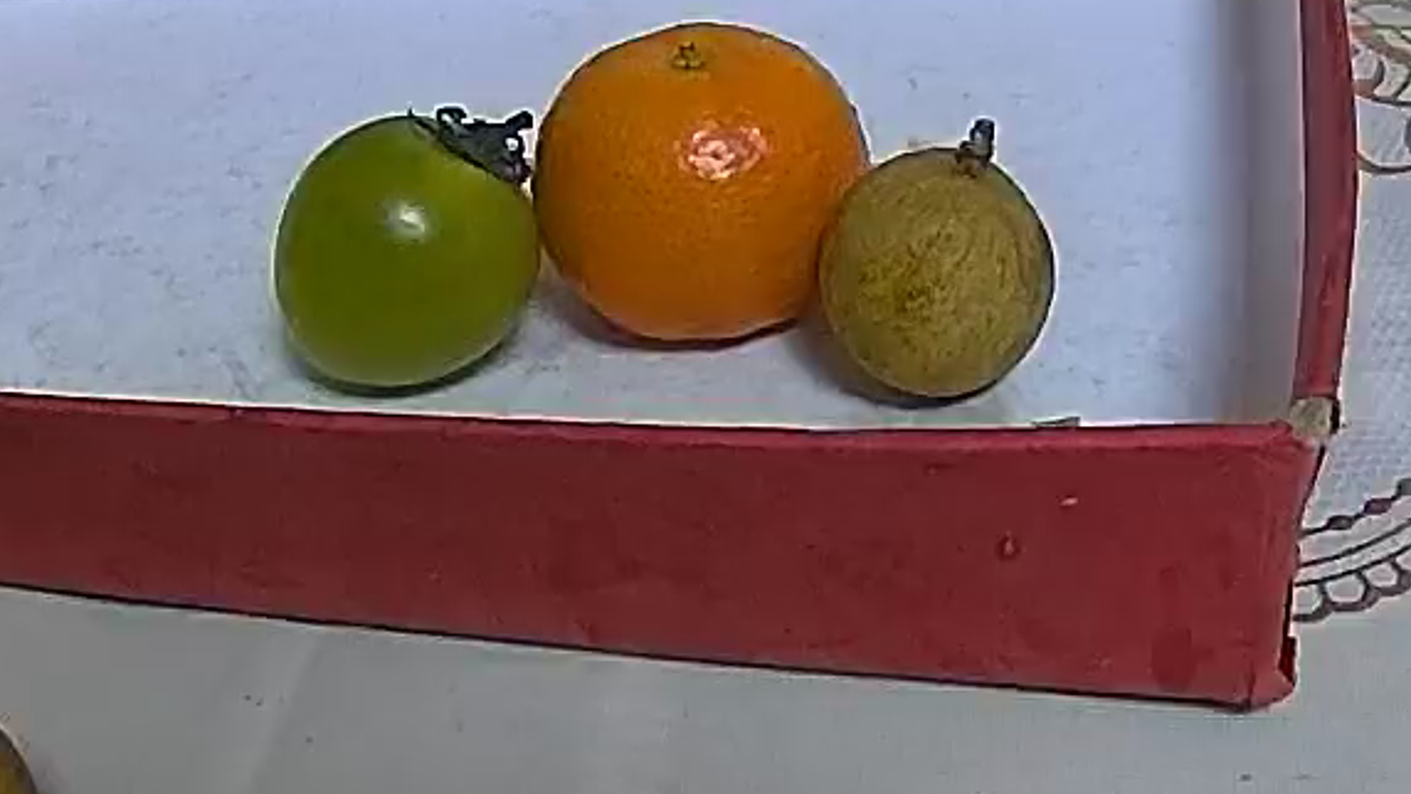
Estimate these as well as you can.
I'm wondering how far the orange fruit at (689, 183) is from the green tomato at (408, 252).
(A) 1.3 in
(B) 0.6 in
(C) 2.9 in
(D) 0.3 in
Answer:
A
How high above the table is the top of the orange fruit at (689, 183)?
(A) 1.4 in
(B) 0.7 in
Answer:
A
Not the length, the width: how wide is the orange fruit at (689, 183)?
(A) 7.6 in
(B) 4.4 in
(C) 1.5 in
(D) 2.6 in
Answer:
C
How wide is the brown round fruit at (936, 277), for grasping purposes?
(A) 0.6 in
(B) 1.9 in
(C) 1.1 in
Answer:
C
